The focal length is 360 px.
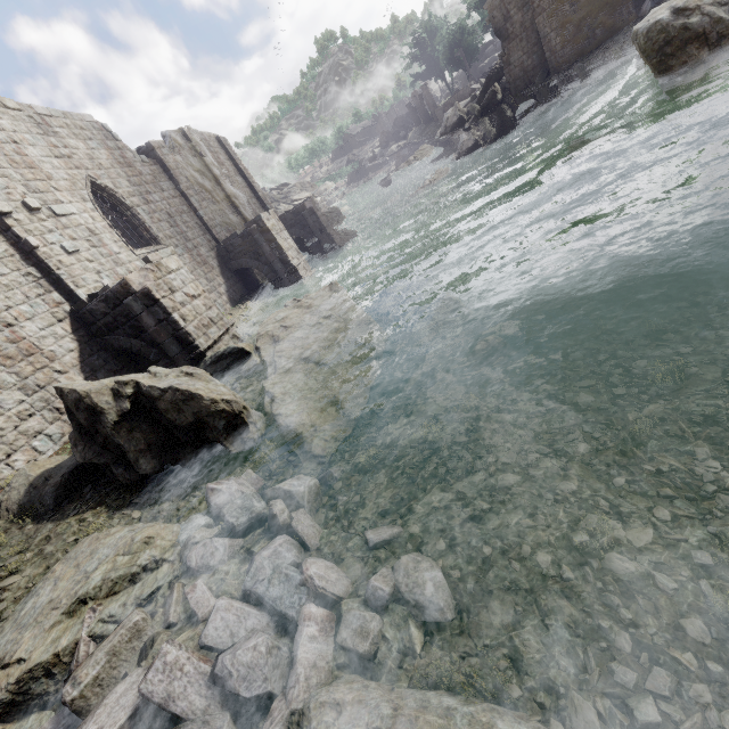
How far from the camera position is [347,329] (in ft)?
29.7

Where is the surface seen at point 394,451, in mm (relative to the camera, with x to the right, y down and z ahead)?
(461, 1331, 5566)

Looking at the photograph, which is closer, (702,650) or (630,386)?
(702,650)

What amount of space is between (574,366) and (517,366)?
0.85 metres

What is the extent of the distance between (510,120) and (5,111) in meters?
28.6

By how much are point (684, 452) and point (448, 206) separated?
63.1ft

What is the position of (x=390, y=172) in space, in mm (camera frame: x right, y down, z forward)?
(4221, -31610, 60031)

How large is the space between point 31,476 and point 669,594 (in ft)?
33.5

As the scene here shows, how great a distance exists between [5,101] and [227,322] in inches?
406

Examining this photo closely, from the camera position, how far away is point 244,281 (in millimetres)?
21094

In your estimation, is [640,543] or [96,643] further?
[96,643]

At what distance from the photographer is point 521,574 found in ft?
11.3

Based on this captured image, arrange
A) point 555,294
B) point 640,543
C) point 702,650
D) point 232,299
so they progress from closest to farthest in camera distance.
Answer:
point 702,650, point 640,543, point 555,294, point 232,299

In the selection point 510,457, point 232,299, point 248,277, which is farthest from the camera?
point 248,277

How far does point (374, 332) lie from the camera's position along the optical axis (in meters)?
8.49

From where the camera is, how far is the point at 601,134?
1096 centimetres

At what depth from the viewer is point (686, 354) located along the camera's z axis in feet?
15.8

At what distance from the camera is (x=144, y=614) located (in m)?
4.04

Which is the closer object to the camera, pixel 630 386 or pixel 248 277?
pixel 630 386

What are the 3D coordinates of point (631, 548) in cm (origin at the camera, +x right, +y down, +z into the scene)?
(239, 165, 326)

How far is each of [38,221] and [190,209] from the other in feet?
29.7

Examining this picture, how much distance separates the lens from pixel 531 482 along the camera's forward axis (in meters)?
4.23

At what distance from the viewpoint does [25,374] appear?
9.41 meters
